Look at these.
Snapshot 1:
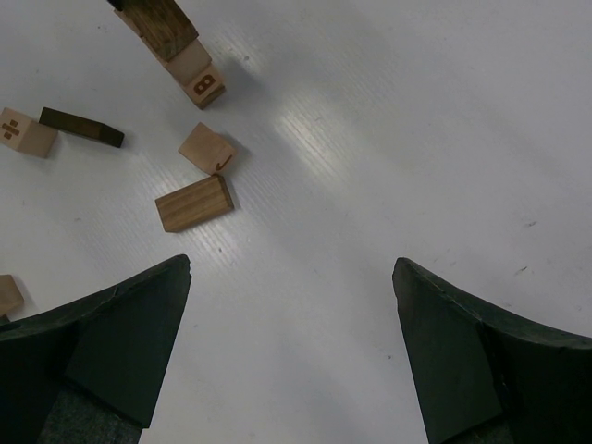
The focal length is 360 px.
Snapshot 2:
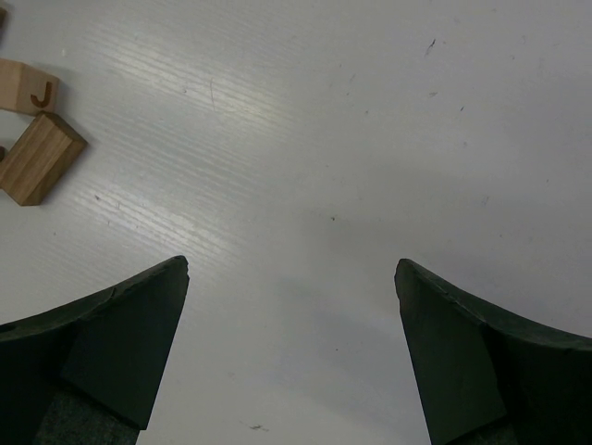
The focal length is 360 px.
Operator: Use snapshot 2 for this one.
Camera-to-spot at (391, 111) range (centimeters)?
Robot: around 22.8 centimetres
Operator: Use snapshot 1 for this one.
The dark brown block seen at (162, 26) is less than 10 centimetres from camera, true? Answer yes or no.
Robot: no
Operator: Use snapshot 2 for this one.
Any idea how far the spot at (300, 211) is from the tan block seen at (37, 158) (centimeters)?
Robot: around 17.7 centimetres
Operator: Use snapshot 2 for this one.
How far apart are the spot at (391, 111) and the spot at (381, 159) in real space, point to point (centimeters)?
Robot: around 3.1 centimetres
